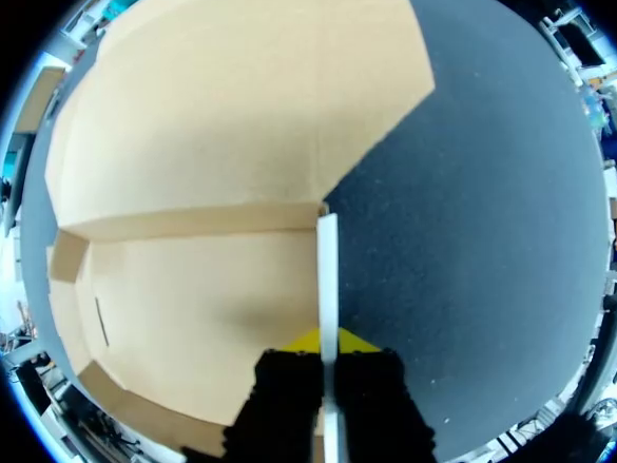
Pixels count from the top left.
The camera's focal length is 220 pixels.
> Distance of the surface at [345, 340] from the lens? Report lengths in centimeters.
7.7 cm.
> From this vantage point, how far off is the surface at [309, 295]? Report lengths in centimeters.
10.1 cm.
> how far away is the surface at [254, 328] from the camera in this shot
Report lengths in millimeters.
103 mm.
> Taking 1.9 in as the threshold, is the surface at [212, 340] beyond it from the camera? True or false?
True.
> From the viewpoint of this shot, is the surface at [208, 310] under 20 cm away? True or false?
True.
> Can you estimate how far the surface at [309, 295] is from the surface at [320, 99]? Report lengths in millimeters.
102 mm.
